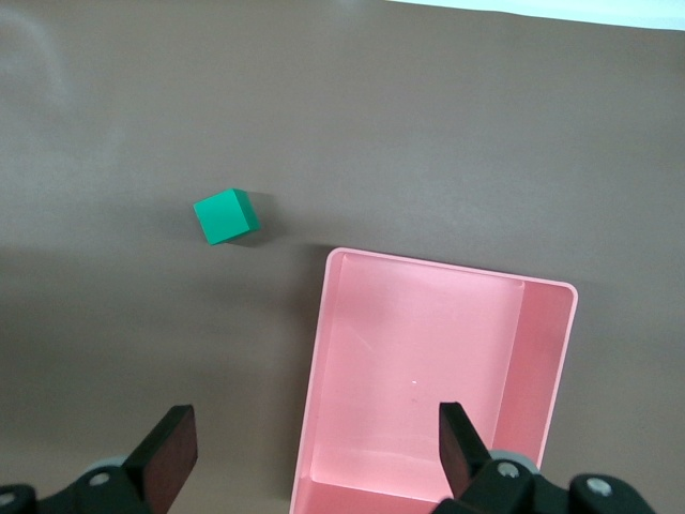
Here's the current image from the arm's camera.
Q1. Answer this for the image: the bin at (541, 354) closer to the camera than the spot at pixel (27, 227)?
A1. yes

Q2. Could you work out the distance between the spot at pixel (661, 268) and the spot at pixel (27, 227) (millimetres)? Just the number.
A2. 766

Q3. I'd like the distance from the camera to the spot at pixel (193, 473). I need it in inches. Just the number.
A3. 21

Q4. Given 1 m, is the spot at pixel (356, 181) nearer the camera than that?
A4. yes

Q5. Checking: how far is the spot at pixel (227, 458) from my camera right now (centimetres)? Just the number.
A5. 53

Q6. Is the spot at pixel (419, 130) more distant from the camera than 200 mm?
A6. yes

